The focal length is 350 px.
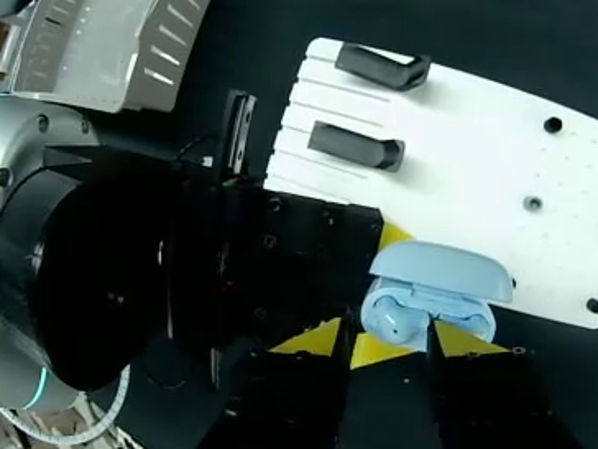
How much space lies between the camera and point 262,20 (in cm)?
28.1

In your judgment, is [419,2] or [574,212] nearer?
[574,212]

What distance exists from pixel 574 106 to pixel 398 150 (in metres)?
0.150

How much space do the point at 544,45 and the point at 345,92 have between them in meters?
0.167

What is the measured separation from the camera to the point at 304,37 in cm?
26.7

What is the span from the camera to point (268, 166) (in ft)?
0.908

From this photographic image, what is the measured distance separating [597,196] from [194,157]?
344 mm

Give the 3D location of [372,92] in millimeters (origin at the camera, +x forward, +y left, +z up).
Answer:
(241, -52, 98)

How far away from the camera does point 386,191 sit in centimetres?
24.3

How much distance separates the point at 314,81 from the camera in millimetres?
257

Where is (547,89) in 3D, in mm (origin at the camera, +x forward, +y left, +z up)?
(197, -184, 102)

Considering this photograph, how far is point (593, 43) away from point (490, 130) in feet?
0.431

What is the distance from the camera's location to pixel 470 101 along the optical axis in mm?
215

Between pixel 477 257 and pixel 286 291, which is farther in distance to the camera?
pixel 286 291

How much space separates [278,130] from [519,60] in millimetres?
204

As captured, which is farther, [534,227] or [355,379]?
[355,379]

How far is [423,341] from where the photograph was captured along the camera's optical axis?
11.8 cm

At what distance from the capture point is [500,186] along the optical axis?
8.35 inches

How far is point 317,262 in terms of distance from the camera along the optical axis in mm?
130

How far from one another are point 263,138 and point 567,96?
251 mm

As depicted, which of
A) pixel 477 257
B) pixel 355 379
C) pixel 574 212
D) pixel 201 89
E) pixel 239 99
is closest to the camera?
pixel 477 257

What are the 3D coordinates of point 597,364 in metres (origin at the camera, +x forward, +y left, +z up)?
(0.196, -0.239, -0.131)

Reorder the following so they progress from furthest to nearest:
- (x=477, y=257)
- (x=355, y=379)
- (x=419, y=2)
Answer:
(x=355, y=379) → (x=419, y=2) → (x=477, y=257)
